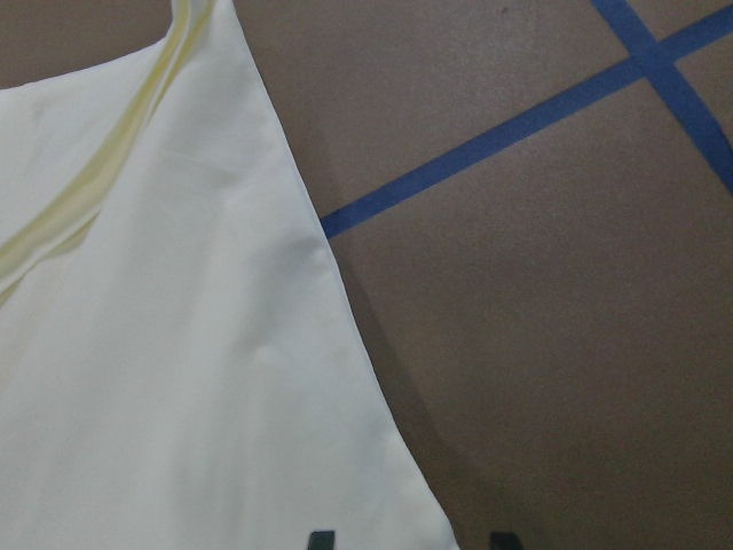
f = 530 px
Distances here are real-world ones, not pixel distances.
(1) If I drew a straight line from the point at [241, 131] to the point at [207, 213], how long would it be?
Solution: The distance is about 40 millimeters.
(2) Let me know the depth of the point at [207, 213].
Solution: Estimated at 228 millimeters.
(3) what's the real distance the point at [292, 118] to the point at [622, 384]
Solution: About 171 millimeters, straight-line.
